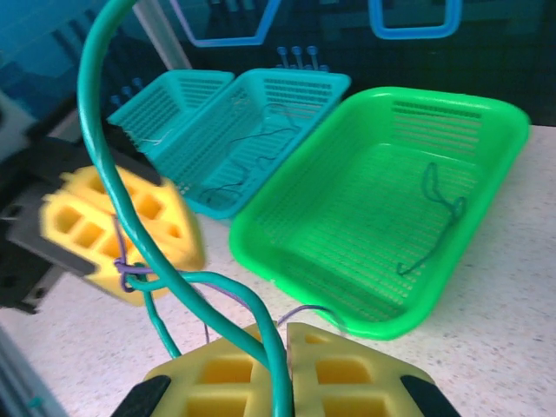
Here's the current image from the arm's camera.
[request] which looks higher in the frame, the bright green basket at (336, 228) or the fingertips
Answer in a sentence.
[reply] The bright green basket at (336, 228) is higher in the frame.
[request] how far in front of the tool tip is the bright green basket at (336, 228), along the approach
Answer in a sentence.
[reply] The approach-axis offset between the TCP and the bright green basket at (336, 228) is 0.382 m.
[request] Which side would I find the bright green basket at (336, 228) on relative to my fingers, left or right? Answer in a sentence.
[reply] Relative to the end effector, the bright green basket at (336, 228) falls on the right.
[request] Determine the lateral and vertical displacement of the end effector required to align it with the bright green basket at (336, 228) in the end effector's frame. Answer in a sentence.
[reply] The sideways and vertical offset from the gripper's axis to the bright green basket at (336, 228) is 0.083 m right and 0.176 m down.
